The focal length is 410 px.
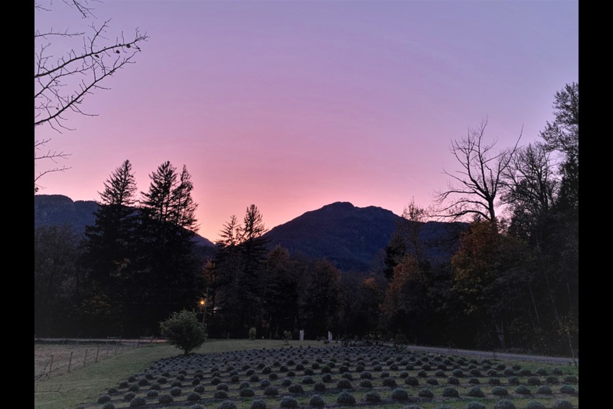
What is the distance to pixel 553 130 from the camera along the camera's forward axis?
26.1 m

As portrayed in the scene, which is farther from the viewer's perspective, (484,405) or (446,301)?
(446,301)

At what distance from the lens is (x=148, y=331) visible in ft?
142

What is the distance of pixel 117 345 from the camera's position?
35344 mm

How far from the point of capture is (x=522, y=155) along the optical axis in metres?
29.6

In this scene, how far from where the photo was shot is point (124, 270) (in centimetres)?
4584

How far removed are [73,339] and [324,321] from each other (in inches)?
1029

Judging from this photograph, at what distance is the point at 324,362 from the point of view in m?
19.6

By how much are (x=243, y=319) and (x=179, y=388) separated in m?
33.9

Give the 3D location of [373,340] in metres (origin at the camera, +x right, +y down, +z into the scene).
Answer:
(6.13, 12.40, 37.00)

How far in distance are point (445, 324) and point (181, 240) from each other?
31.2 m

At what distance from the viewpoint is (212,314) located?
46.0 metres

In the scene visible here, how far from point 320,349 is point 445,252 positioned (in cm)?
1385

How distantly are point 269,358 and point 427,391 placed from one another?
13443 mm

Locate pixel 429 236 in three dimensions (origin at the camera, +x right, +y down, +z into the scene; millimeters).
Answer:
(10795, 2776, 35719)

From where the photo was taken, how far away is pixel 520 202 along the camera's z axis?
28109 millimetres

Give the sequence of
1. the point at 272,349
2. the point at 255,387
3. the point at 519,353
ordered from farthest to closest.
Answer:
the point at 272,349 > the point at 519,353 > the point at 255,387

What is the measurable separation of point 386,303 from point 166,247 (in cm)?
2623

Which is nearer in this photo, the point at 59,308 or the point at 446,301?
the point at 446,301

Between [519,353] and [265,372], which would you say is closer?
[265,372]

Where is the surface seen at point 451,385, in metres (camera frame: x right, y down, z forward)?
(4.48, 5.61, 12.59)

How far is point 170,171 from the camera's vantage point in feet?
175

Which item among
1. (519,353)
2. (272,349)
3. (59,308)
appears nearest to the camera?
(519,353)
